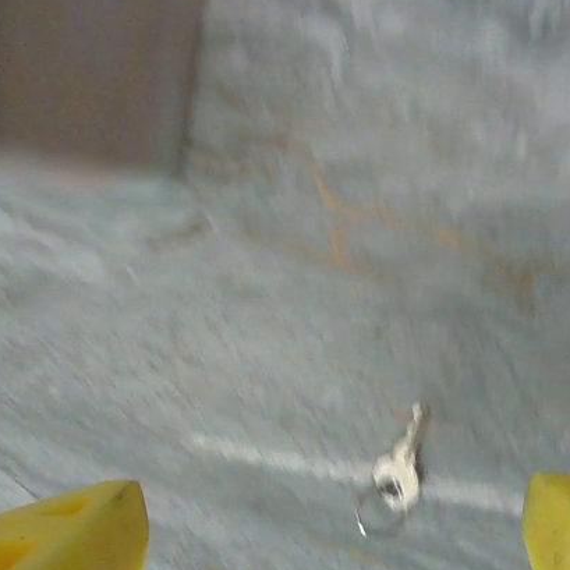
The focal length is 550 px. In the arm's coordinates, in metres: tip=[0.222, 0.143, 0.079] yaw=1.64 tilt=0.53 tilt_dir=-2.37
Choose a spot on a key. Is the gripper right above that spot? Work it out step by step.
Key: pixel (404, 453)
Where the gripper would land: (413, 413)
Error right in the picture ≈ -0.003 m
Error up in the picture ≈ -0.012 m
Picture right, in the arm's axes = (cos(yaw), sin(yaw)) = (cos(1.64), sin(1.64)) = (-0.069, 0.998)
Picture up, in the arm's axes = (-sin(yaw), cos(yaw)) = (-0.998, -0.069)
Move = error right × picture right + error up × picture up = -0.003 × (-0.069, 0.998) + (-0.012) × (-0.998, -0.069) = (0.012, -0.002) m
New position = tip + move = (0.222, 0.143) + (0.012, -0.002) = (0.234, 0.141) m
Length of the move = √(0.012² + (-0.002)²) = 0.012 m
Lined up (within 0.02 m)? 0.012 < 0.02, so yes
